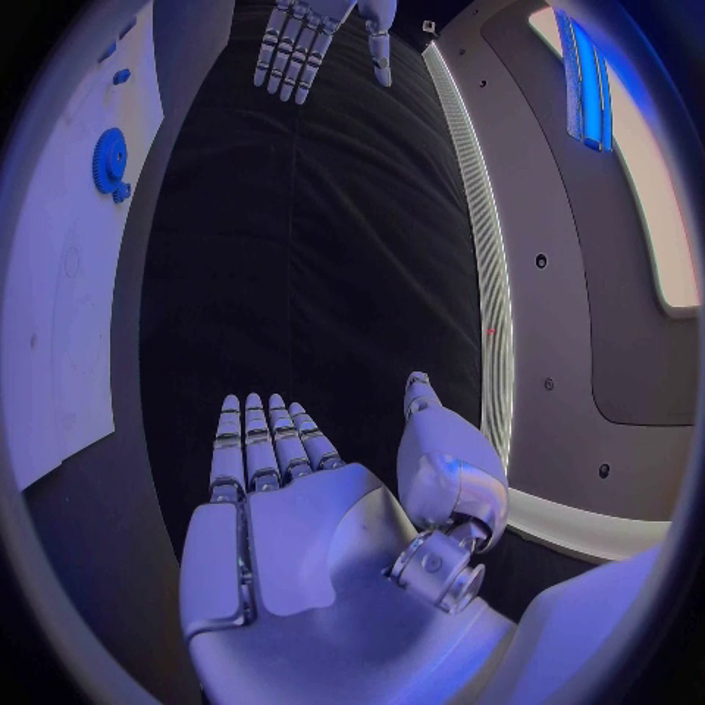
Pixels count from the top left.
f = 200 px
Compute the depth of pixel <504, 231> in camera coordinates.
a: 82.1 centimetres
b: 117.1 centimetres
b
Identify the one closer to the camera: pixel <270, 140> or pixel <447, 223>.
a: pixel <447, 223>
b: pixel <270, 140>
b
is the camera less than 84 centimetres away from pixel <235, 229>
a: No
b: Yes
b
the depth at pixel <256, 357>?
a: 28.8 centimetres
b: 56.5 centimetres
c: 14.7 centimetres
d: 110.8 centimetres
b
